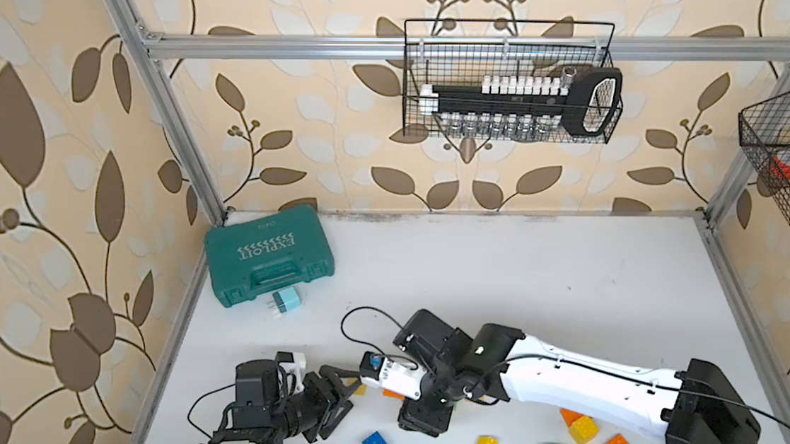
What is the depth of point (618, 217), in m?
1.226
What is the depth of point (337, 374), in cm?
81.3
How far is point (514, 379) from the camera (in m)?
0.566
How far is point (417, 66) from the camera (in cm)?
95.6
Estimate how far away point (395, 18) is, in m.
0.907
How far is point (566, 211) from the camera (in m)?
1.250
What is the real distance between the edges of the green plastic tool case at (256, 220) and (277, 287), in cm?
16.5
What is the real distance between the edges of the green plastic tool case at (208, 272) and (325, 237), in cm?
24.9
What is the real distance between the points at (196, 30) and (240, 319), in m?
0.548
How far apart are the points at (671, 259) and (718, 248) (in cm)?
15.0
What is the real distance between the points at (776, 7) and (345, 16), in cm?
74.0
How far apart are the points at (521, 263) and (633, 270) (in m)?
0.239
